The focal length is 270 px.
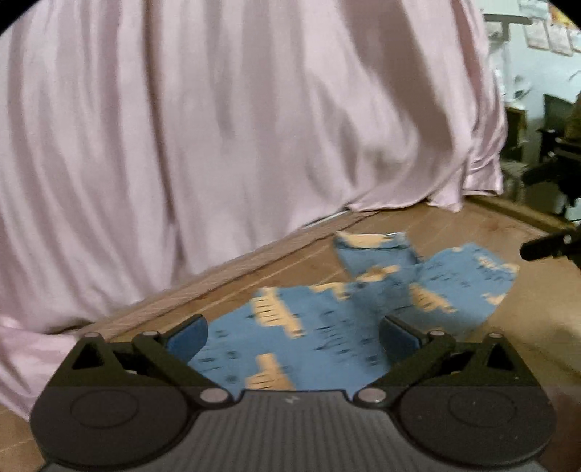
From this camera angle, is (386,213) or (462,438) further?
(386,213)

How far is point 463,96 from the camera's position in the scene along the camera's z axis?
20.44 inches

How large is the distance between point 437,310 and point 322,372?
182 mm

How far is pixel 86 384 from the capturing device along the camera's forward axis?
5.0 cm

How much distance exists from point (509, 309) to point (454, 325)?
12.7cm

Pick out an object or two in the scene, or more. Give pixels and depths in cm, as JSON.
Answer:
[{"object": "floor", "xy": [472, 225], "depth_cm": 56.7}]

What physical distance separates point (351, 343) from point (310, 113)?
0.39m

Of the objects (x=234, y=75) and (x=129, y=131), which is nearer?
(x=129, y=131)

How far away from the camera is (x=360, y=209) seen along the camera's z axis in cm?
62.7

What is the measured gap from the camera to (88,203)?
259 mm

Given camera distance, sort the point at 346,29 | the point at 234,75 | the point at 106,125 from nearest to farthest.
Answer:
the point at 106,125 < the point at 234,75 < the point at 346,29

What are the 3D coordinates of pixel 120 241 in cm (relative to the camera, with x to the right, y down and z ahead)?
(-23.3, -0.7, 30.7)

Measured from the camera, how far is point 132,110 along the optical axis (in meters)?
0.26

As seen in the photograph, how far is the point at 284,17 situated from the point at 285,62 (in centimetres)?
8.7

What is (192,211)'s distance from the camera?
36.7cm

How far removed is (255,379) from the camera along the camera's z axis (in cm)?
25.1

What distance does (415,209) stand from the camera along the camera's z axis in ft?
2.15

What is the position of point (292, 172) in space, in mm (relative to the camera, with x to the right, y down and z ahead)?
(-3, -135, 475)
